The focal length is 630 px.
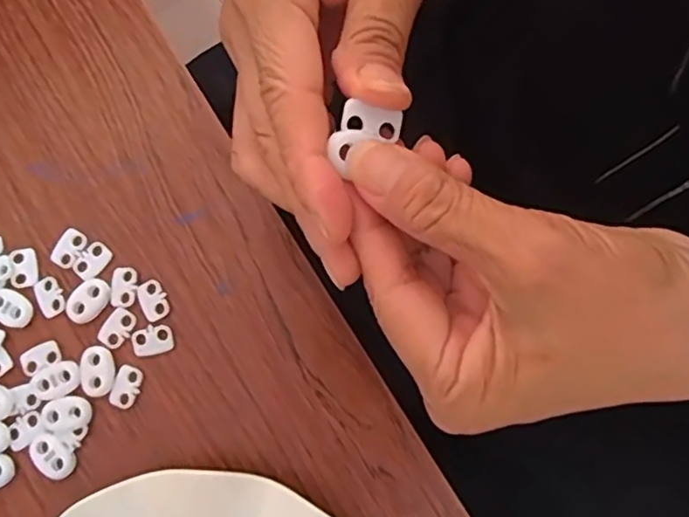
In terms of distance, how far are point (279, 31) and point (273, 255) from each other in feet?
0.428

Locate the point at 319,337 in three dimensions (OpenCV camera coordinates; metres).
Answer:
(-0.012, 0.036, 0.288)

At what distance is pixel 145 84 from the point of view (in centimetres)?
31.4

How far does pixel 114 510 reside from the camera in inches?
10.05

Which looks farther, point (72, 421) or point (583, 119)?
point (583, 119)

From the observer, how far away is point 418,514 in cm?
27.3

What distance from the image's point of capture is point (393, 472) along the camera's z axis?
0.904 feet

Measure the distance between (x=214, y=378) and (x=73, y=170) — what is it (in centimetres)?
12.5

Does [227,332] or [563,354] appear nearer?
[563,354]

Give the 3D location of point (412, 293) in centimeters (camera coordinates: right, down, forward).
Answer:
(2.1, 1.1, 19.3)

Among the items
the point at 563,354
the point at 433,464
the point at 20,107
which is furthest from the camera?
the point at 20,107

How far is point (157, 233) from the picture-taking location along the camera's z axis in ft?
0.978

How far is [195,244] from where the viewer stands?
29.7 cm

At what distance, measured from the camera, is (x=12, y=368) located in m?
0.286

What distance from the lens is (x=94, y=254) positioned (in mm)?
295

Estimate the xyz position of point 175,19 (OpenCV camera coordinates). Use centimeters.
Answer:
(-24.1, -34.1, 88.5)

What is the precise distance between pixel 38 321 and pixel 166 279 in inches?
2.51

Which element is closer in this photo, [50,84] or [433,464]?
[433,464]

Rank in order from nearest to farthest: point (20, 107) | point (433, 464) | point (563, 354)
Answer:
point (563, 354) → point (433, 464) → point (20, 107)

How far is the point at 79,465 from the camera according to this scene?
27.7 cm

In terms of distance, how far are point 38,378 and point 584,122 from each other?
288mm

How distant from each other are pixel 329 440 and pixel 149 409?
0.083 metres

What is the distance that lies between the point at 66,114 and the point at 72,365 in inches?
4.93
